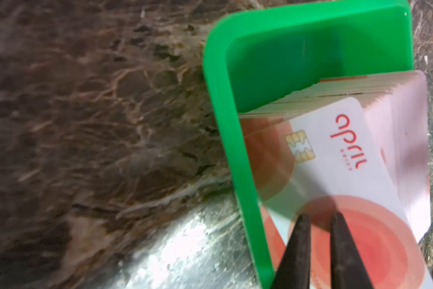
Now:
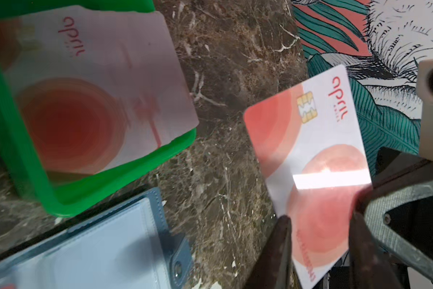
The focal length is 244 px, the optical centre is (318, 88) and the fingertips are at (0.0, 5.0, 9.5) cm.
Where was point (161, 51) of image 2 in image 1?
[418, 138]
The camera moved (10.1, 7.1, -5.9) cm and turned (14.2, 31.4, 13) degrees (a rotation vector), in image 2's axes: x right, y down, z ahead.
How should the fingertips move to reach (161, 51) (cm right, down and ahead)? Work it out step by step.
In image 1: (418, 138)
Lens distortion: small
With the camera's turn undone = (418, 138) rotated by (-14.2, -31.4, -13) degrees = (297, 191)
Disparity in y = 191 - 51 = 140 px
Pixels from centre = 191 - 88 = 103 px
Depth = (focal length * move down - pixels from centre * move ahead) / disparity = (244 * 7.1 - 103 * (-5.9)) / 140 = (1732.4 - (-607.7)) / 140 = 2340.1 / 140 = 16.7 cm
Right of the camera = (x - centre x) * depth / focal length = (161 - 318) * 16.7 / 244 = -10.7 cm
Down from the camera = (y - centre y) * depth / focal length = (51 - 88) * 16.7 / 244 = -2.5 cm
Offset = (right, down, depth) - fingertips = (-10.7, -2.5, 16.7) - (0.0, 5.0, 9.5) = (-10.7, -7.5, 7.2) cm
Would the fingertips close on that exact spot? no
